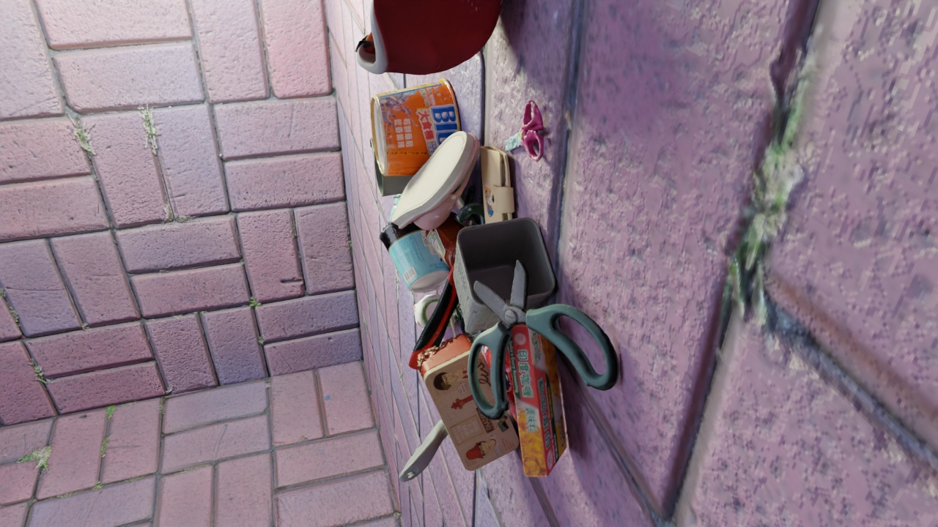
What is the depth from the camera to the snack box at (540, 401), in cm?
69.9
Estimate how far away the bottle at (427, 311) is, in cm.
124.6
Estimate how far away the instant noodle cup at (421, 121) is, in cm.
101.7
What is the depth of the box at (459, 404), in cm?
91.6
